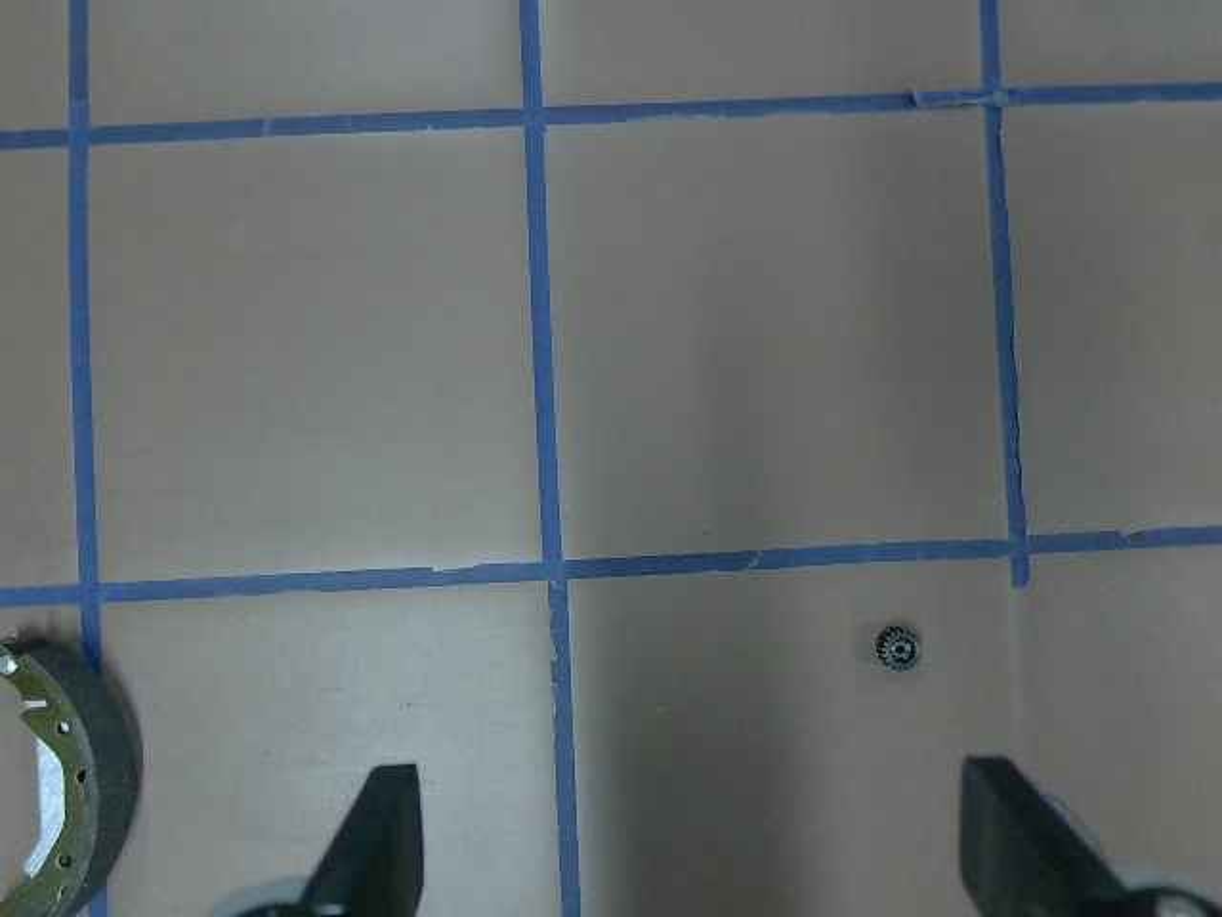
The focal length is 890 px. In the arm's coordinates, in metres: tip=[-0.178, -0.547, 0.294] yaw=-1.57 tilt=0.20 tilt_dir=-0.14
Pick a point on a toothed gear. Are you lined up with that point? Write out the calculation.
Toothed gear: pixel (898, 648)
Where the gripper would land: (630, 621)
Offset right in the picture ≈ 0.138 m
Offset up in the picture ≈ -0.017 m
Picture right, in the arm's axes = (cos(yaw), sin(yaw)) = (cos(-1.57), sin(-1.57)) = (0.001, -1.000)
Picture up, in the arm's axes = (-sin(yaw), cos(yaw)) = (1.000, 0.001)
Move = offset right · picture right + offset up · picture up = 0.138 · (0.001, -1.000) + (-0.017) · (1.000, 0.001) = (-0.017, -0.138) m
Goal = tip + move = (-0.178, -0.547) + (-0.017, -0.138) = (-0.195, -0.685) m
Distance to move = √((-0.017)² + (-0.138)²) = 0.139 m
Lined up (within 0.02 m)? 0.139 ≥ 0.02, so no
